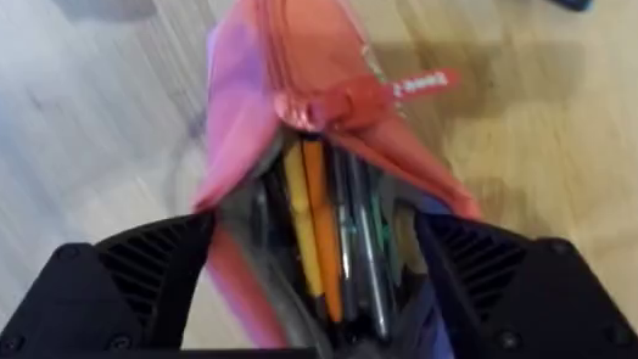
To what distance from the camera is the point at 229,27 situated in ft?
0.70

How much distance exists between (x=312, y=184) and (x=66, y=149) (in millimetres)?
156

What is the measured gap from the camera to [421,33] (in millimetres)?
240

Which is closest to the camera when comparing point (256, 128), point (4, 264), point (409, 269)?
point (256, 128)

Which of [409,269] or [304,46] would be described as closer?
[304,46]

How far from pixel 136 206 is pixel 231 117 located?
0.12 meters

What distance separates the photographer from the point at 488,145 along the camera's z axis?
0.847 ft

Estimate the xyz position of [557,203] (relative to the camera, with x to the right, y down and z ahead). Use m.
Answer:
(0.142, 0.015, 0.268)

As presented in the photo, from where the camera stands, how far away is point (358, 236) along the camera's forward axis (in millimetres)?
240

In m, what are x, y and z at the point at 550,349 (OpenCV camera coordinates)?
(0.058, 0.043, 0.112)

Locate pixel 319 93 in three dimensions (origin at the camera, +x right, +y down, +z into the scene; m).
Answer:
(0.000, -0.036, 0.186)

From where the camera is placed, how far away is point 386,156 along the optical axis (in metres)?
0.20

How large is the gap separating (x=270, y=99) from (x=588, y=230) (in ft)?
0.70

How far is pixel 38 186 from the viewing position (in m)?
0.28

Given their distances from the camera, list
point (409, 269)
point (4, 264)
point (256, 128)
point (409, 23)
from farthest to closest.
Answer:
point (4, 264)
point (409, 269)
point (409, 23)
point (256, 128)

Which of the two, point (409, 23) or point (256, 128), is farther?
point (409, 23)

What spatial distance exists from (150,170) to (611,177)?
273 millimetres

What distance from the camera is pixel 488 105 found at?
251mm

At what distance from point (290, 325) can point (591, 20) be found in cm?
22.3

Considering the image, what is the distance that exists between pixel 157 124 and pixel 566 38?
231 millimetres

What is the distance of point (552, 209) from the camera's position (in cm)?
26.9

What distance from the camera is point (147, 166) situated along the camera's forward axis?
0.27 meters
